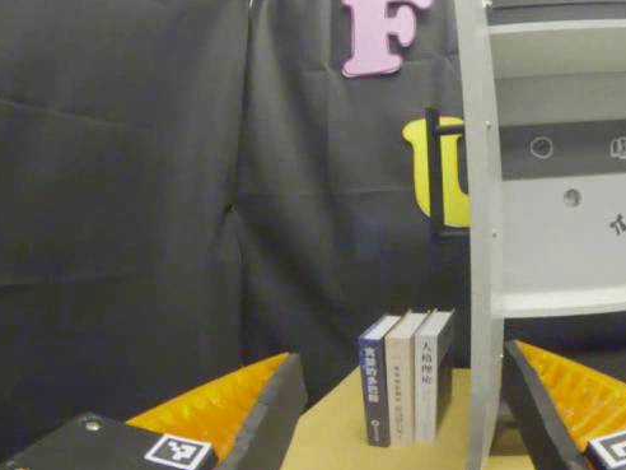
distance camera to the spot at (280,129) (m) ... 0.697
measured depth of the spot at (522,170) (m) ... 0.436
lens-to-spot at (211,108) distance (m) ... 0.703
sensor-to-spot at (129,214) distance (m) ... 0.606
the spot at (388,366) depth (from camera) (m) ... 0.384
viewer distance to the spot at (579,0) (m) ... 0.336
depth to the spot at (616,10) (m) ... 0.326
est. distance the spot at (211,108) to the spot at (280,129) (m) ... 0.140
